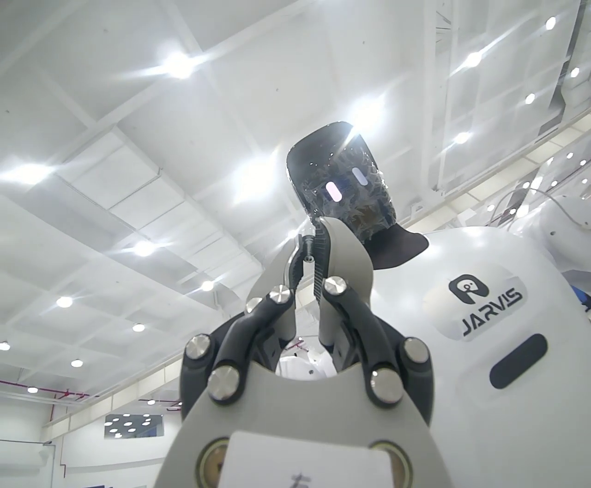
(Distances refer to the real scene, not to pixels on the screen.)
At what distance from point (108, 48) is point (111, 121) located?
2.740 feet

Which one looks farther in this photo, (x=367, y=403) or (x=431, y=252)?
(x=431, y=252)

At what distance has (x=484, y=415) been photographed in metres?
0.186

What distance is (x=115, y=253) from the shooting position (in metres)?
3.450

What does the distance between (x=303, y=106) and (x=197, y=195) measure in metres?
2.201

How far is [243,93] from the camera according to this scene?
296.2 centimetres

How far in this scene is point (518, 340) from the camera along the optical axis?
0.194 meters

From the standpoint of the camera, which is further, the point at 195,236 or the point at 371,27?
the point at 195,236

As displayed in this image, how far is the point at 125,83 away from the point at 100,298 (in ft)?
11.964

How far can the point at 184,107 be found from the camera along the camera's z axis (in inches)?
111.26

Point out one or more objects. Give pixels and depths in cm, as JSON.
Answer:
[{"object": "ceiling", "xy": [115, 151], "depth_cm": 282.0}]

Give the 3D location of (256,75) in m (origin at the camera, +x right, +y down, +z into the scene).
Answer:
(-0.618, -2.113, 2.871)

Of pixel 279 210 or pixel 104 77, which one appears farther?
pixel 279 210

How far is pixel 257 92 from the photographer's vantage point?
9.827 feet

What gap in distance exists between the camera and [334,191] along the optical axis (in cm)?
37.7

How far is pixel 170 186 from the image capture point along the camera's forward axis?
10.629 ft

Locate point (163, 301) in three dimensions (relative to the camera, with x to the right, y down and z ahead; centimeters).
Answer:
(-277.8, 134.8, 422.4)

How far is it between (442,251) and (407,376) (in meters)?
0.263
